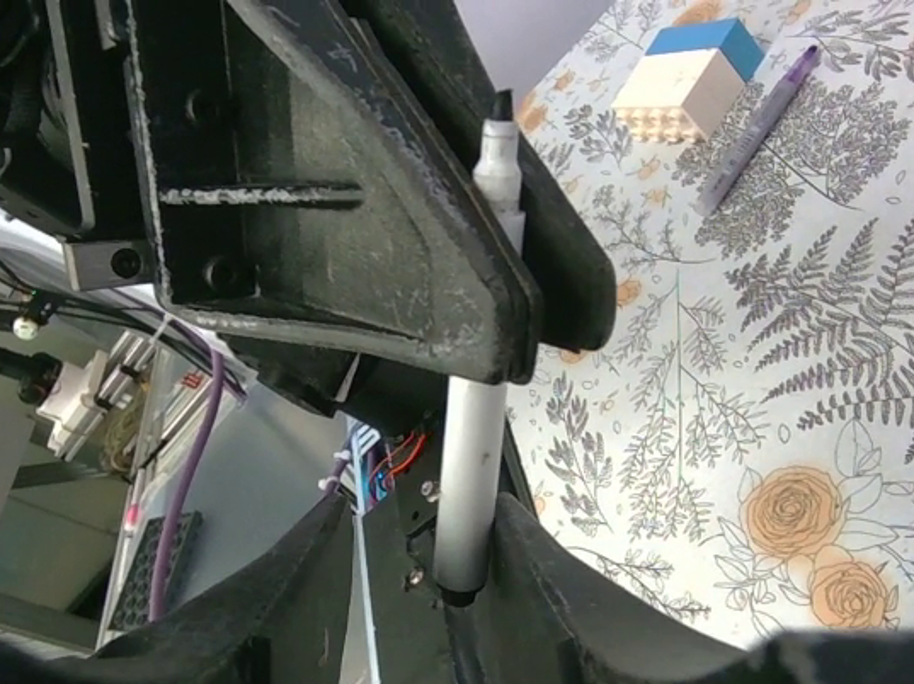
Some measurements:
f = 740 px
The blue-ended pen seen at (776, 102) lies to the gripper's right.
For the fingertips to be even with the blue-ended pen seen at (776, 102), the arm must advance 298 millimeters.
